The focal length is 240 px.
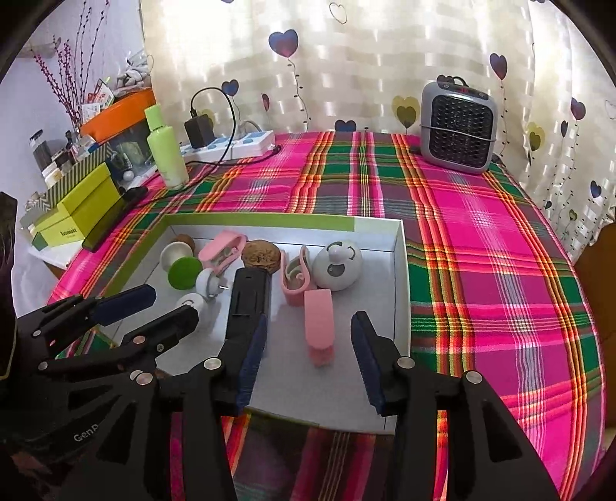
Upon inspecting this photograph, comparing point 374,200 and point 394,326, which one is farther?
point 374,200

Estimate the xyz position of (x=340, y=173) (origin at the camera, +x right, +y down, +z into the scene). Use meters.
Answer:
(0.045, -0.114, 0.301)

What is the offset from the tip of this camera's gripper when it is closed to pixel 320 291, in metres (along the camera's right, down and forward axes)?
(0.008, -0.015, 0.024)

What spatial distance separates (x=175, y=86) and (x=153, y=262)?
0.520 meters

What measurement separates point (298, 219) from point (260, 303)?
0.074 metres

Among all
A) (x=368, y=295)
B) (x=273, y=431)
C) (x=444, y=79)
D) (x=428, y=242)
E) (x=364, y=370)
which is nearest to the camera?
(x=364, y=370)

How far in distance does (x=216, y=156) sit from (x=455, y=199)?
1.312ft

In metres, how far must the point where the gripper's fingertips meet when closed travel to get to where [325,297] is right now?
0.025

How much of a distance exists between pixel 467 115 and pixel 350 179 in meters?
0.197

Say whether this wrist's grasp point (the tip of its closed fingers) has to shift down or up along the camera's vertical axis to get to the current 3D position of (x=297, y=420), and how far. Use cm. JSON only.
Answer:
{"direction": "down", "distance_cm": 5.9}

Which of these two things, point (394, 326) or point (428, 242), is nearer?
point (394, 326)

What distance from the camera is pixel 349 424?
11.1cm

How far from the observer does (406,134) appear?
1.417ft

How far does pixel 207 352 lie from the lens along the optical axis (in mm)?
152

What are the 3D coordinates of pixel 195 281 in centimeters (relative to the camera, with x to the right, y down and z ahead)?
(-9.4, 2.0, 18.4)

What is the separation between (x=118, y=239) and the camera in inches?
10.97

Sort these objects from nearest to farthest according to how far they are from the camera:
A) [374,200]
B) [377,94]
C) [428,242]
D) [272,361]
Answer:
[272,361], [428,242], [374,200], [377,94]

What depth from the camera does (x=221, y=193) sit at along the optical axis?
306mm

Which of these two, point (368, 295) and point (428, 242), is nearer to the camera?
point (368, 295)

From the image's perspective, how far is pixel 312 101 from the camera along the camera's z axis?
0.422m

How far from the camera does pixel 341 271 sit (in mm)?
162

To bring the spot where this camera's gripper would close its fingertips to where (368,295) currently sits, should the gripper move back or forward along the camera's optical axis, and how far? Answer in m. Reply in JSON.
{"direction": "forward", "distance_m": 0.040}

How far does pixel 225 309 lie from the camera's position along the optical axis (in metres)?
0.177

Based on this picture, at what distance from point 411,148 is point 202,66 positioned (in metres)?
0.512

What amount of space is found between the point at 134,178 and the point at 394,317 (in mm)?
659

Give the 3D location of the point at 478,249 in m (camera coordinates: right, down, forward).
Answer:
(0.165, -0.008, 0.184)

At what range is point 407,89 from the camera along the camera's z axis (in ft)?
1.188
